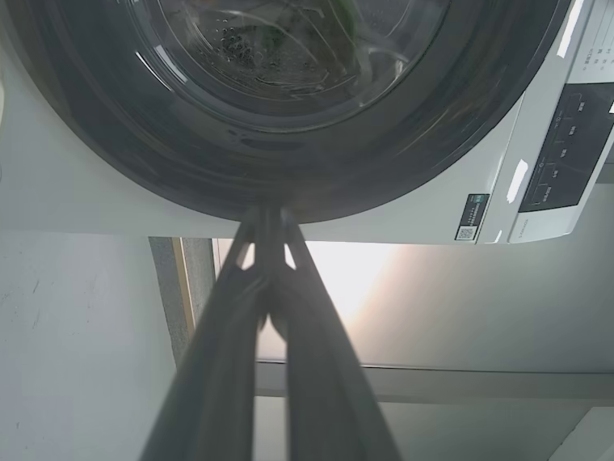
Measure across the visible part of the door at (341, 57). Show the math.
Physical size: about 47.1 cm
Opposite edges: (20, 57), (544, 57)
Size in pixels = 544 - 20 = 524 px
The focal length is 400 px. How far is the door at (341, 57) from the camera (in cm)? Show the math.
Distance from the camera = focal length * physical size / size in pixels = 400 * 47.1 / 524 = 36.0 cm
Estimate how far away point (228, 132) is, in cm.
42.0
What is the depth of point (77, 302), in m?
0.936
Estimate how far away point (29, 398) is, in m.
0.776
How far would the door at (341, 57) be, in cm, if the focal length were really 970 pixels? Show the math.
Distance from the camera = focal length * physical size / size in pixels = 970 * 47.1 / 524 = 87.2 cm
